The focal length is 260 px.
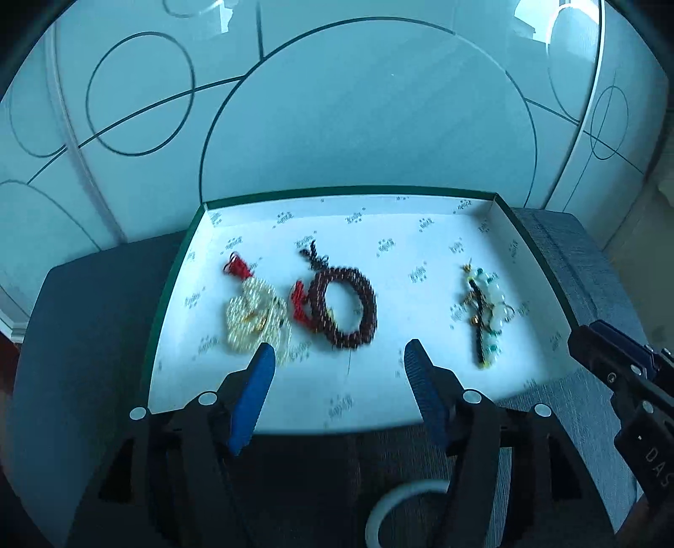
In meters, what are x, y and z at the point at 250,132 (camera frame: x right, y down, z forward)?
(-0.093, -0.156, 0.225)

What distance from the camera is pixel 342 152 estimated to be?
0.261 meters

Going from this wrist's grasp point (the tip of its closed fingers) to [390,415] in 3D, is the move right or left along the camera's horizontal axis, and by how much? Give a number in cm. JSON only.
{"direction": "right", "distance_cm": 3.4}

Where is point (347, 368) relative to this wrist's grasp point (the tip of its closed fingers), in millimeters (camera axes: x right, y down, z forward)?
(5, 25, 41)

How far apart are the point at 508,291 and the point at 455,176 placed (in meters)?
0.175

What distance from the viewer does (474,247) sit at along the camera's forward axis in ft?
0.795

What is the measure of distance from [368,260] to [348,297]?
0.144 feet

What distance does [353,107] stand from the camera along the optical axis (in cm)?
22.0

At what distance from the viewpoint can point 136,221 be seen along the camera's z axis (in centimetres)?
27.1

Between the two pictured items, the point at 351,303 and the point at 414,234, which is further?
the point at 414,234

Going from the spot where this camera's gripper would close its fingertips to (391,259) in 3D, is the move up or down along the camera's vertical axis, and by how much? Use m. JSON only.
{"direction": "up", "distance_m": 0.055}

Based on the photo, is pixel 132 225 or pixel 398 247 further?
pixel 132 225

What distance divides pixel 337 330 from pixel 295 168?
19.1cm

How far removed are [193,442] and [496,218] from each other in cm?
32.5

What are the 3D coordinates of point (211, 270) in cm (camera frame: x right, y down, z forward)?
(-12.1, -1.0, 22.2)

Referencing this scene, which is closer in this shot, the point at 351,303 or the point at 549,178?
the point at 351,303

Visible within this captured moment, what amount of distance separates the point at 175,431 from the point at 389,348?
149mm

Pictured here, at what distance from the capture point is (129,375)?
0.156m

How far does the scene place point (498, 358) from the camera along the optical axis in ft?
0.560

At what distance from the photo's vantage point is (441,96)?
212mm

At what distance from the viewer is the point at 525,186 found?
320 millimetres

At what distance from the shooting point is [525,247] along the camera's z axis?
0.703 feet

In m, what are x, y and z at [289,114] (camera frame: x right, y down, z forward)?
(-0.051, -0.169, 0.218)

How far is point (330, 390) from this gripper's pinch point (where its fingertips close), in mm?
49

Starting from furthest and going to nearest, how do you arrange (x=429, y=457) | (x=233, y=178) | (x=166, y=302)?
1. (x=233, y=178)
2. (x=166, y=302)
3. (x=429, y=457)

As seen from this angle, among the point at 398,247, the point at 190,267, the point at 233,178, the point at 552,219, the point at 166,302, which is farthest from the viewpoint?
the point at 552,219

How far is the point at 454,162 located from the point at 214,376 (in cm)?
34.7
